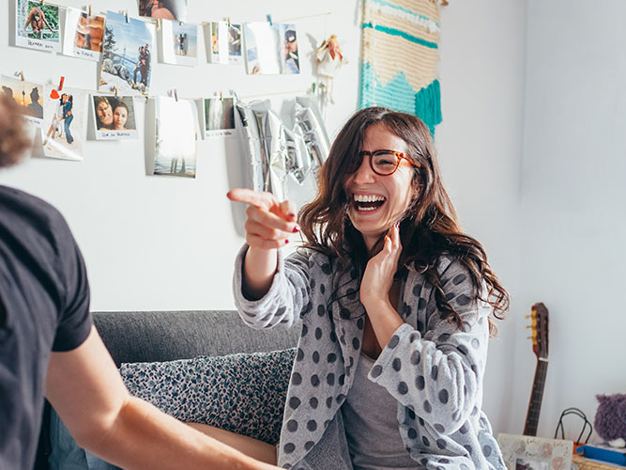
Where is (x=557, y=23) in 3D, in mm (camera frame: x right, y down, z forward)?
(1082, -934, 3544)

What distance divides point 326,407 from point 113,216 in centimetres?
94

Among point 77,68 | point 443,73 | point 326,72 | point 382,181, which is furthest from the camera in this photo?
point 443,73

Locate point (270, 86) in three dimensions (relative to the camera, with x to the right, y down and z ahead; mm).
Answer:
(-140, -490, 2664)

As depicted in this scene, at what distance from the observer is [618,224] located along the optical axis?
324cm

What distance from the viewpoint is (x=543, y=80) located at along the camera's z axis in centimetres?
358

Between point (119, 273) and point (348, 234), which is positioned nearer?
point (348, 234)

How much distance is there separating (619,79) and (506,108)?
492 mm

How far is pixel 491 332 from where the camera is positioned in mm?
1787

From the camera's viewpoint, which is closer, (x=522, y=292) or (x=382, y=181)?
(x=382, y=181)

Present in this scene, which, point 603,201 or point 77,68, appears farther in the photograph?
point 603,201

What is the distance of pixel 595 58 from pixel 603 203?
0.62 m

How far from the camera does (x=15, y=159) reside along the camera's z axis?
0.59 metres

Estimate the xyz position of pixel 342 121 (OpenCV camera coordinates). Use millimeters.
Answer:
(105, -408, 2896)

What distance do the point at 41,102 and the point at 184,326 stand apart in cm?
70

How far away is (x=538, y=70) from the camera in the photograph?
3.61 meters

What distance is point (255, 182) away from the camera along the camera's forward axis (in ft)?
8.34

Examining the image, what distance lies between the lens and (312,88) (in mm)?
2787

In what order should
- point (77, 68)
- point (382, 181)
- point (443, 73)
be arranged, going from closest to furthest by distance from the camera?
1. point (382, 181)
2. point (77, 68)
3. point (443, 73)

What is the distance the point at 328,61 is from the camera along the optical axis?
279 cm

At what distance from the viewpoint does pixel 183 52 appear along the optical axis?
7.94ft

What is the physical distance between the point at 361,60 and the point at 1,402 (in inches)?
98.0

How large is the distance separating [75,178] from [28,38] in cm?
38
